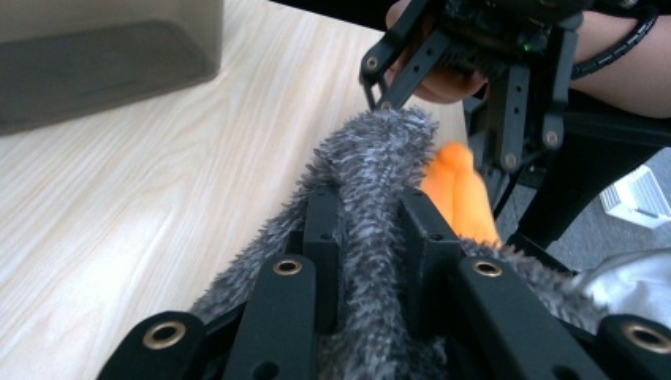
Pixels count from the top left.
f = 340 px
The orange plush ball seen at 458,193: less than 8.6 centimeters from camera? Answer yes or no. no
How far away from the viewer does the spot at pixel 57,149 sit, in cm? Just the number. 24.8
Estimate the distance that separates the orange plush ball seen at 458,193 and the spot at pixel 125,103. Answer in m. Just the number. 0.277
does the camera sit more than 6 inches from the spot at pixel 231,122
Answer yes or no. yes
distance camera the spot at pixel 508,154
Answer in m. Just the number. 0.152
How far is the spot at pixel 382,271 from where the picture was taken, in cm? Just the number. 8.5
